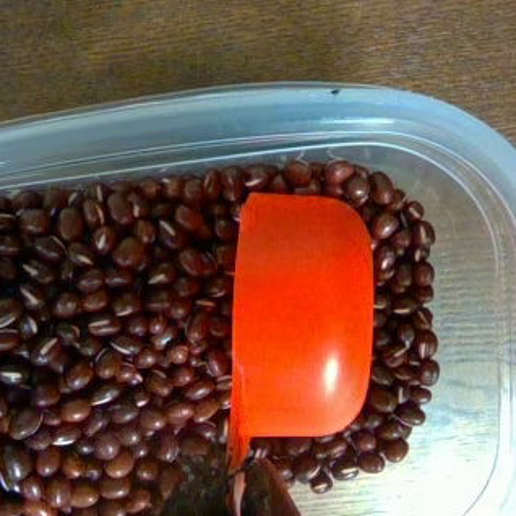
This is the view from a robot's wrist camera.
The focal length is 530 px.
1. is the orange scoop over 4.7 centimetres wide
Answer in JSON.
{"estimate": false}
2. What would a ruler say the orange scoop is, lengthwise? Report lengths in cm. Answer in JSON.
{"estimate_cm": 5}
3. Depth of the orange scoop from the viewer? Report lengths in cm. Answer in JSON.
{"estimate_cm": 11}
